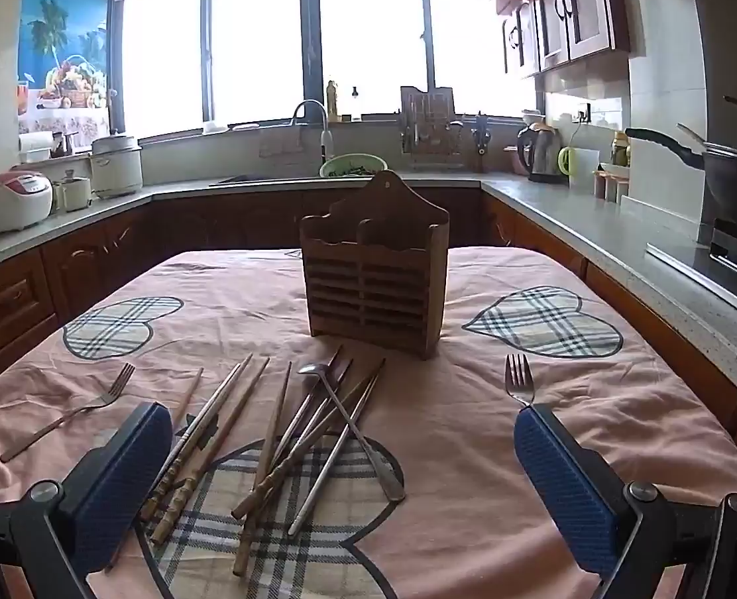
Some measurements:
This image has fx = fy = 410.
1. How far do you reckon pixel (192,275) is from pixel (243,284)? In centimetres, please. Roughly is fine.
10 centimetres.
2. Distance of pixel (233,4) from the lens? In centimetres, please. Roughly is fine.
173 centimetres.
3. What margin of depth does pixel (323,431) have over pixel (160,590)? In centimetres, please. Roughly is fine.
13 centimetres.
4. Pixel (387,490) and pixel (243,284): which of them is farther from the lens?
Pixel (243,284).
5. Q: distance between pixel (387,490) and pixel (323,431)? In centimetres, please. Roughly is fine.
7 centimetres.
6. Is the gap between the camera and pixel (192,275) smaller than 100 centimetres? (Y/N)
Y.
